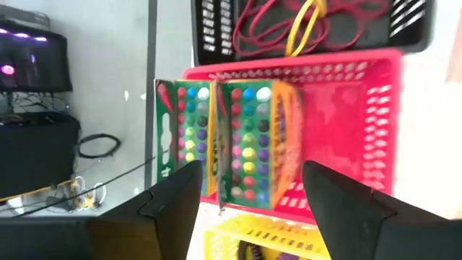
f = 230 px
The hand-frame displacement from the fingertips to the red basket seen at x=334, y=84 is 75 millimeters to the right, 27 millimeters up and 101 millimeters forward.
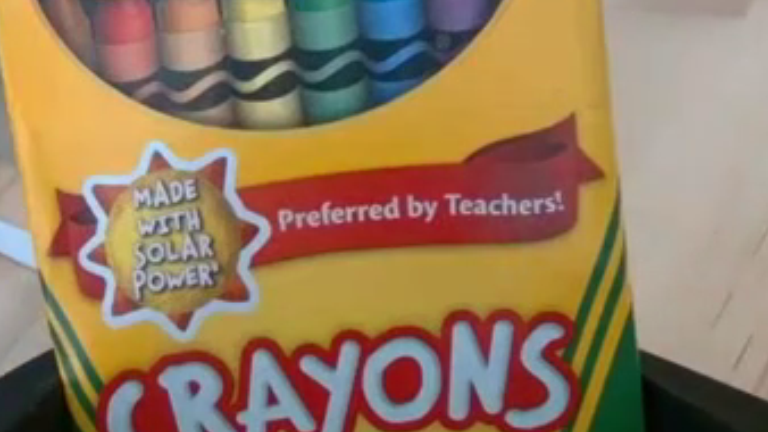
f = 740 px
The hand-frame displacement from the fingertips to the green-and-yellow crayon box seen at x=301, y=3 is 8 millimeters to the left, 53 millimeters up and 13 millimeters back.
